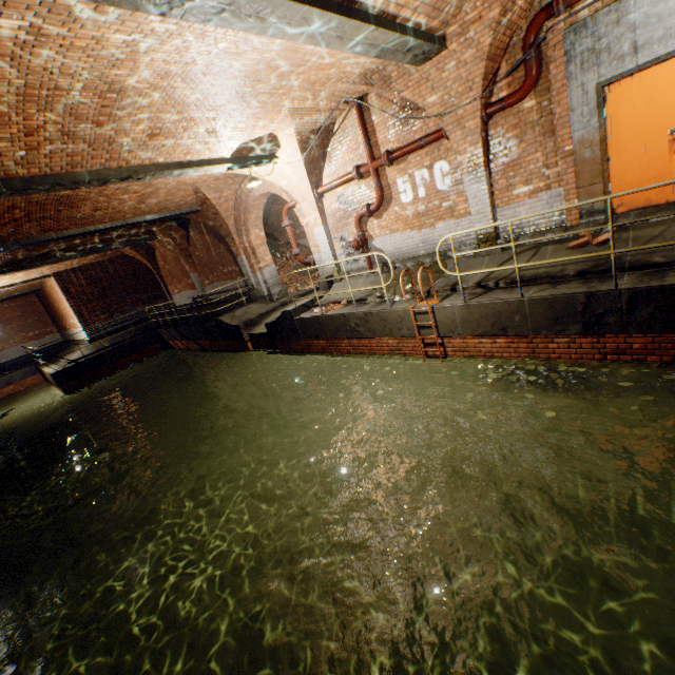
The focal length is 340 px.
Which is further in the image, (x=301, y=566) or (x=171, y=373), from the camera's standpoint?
(x=171, y=373)

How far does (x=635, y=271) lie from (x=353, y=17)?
5.44m

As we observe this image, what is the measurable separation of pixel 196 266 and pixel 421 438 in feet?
47.2

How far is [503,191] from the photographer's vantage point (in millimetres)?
7242

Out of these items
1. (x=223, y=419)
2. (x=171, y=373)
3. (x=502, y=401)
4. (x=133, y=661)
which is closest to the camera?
(x=502, y=401)

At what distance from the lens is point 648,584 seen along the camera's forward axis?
18.0 feet

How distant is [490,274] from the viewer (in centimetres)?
718

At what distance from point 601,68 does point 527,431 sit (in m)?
6.46

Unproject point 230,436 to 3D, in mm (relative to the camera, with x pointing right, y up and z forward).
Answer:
(-4753, -4378, 14984)

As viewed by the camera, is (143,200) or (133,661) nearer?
(133,661)

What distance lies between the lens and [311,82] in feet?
21.5

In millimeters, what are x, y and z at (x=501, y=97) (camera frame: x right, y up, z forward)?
(3202, 4685, 6590)

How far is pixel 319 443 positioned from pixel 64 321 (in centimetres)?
1968

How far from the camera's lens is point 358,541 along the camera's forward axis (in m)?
8.41

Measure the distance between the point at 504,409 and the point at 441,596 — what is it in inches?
153

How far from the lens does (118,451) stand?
16.8 meters

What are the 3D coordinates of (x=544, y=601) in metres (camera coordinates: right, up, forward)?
(3.65, -4.65, 5.95)

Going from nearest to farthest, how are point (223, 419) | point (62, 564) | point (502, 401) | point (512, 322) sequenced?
point (512, 322) < point (502, 401) < point (62, 564) < point (223, 419)

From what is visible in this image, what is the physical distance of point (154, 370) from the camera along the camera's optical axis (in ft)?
61.4

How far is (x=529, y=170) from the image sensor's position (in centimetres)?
679

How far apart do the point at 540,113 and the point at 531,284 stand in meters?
3.22

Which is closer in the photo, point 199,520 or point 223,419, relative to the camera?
point 199,520

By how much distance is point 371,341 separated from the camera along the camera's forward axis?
28.0ft
